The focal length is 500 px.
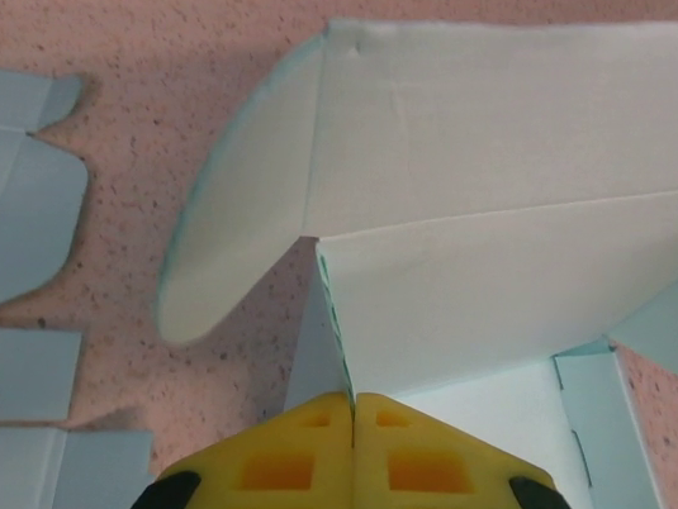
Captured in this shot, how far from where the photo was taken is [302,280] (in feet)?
0.826

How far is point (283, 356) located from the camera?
0.234 m

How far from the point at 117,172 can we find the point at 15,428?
0.412 feet

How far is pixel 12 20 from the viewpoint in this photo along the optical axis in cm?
28.0

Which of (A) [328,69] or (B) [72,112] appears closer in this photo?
(A) [328,69]

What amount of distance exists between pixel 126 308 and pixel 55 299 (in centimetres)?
3.1

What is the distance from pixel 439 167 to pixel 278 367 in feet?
0.541

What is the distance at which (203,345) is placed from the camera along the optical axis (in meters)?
0.228

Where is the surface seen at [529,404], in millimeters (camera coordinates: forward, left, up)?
(244, -94, -74)

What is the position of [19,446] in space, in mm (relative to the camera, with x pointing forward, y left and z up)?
(197, 126, -76)

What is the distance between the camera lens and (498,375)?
0.802 feet

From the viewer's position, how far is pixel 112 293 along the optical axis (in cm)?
22.9

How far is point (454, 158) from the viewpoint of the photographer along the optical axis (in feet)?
0.287

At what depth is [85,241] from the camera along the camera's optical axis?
23.7 centimetres

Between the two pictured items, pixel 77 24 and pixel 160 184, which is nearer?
pixel 160 184

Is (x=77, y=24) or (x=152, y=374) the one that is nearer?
(x=152, y=374)

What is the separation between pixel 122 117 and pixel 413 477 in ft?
0.852

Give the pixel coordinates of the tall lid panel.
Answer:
(525, 128)
